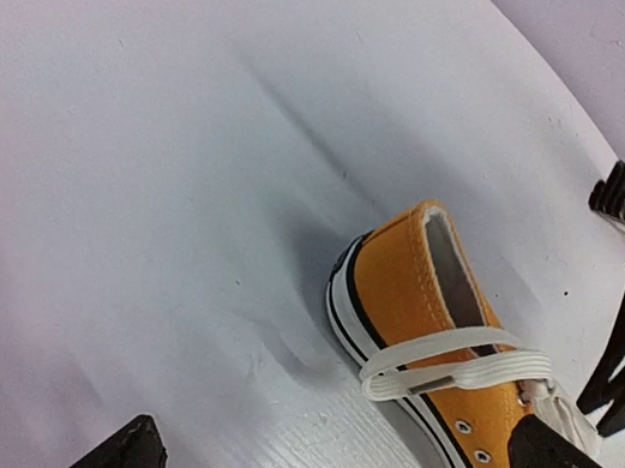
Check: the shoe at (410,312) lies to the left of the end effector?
no
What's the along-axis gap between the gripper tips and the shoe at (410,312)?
7.5 cm
